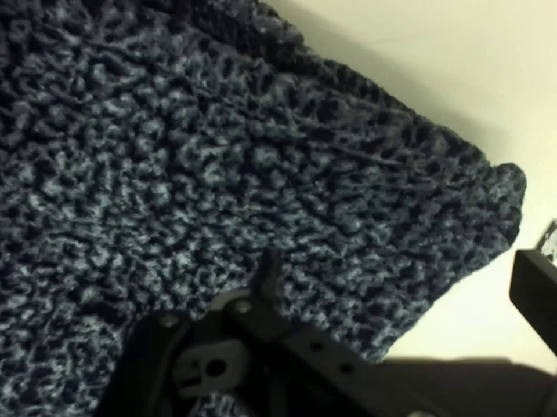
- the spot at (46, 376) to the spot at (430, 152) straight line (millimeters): 249
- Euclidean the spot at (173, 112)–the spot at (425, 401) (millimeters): 194
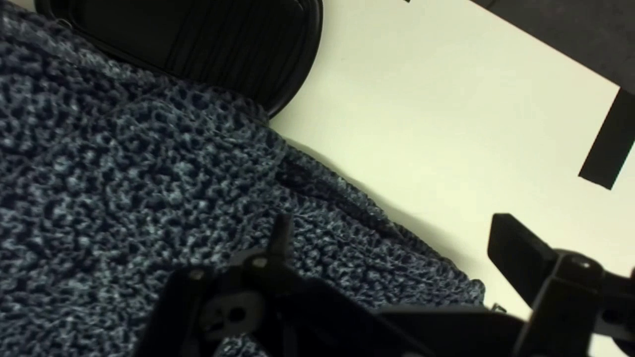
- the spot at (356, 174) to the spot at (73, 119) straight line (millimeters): 274
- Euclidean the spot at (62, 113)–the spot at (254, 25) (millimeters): 192
